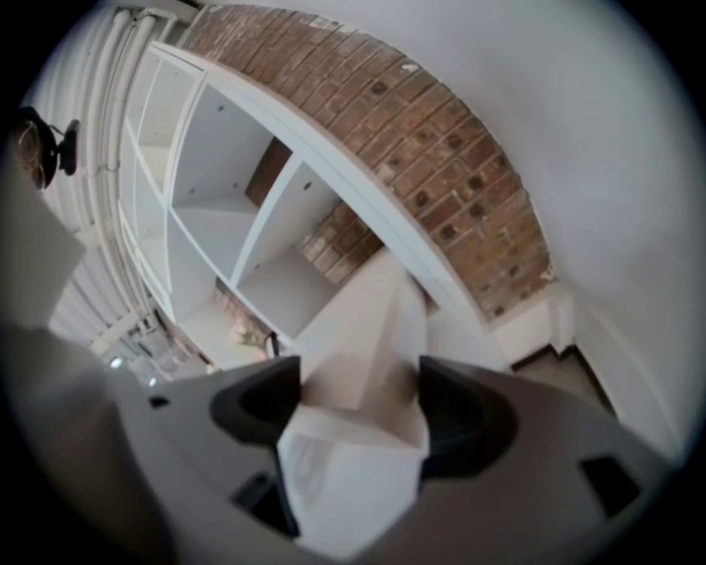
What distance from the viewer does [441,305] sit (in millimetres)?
174

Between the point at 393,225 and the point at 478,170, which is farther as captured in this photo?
the point at 478,170

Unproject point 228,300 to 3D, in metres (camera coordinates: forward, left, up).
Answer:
(0.818, 0.742, -0.129)

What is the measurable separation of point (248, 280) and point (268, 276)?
0.04 metres

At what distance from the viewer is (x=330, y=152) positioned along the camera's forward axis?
12.9cm

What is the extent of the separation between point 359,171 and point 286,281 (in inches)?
11.42

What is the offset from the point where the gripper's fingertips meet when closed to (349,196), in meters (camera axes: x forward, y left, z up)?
(0.038, 0.000, 0.129)

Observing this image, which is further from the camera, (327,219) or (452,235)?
(327,219)

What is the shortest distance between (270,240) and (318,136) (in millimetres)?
170

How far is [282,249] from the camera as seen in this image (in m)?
0.35

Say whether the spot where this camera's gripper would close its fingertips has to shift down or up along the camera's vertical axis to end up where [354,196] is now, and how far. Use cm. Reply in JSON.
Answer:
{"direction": "up", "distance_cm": 12.8}

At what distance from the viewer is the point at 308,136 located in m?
0.12

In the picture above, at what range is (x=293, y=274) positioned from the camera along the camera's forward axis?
1.253 ft

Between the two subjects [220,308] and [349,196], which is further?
[220,308]

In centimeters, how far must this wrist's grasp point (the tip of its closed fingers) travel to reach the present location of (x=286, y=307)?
25.2

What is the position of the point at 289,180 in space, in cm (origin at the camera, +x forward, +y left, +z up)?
(15.2, 7.0, 10.2)

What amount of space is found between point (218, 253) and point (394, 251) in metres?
0.32

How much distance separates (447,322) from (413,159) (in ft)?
1.27

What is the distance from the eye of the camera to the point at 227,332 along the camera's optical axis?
2.468 ft

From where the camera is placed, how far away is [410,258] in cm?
15.9

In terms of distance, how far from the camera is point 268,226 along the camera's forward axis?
0.20 meters

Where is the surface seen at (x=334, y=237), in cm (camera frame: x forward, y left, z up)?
(50.1, 6.9, 12.5)

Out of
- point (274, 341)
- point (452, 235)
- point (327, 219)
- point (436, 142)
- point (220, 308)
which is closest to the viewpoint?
point (436, 142)

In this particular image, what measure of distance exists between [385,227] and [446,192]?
0.34 metres

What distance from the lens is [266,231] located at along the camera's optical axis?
204 millimetres

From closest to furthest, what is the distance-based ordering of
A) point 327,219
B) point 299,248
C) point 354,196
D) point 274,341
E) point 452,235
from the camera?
1. point 354,196
2. point 452,235
3. point 327,219
4. point 299,248
5. point 274,341

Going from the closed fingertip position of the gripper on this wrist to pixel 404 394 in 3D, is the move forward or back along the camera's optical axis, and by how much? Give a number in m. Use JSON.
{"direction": "back", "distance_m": 0.029}
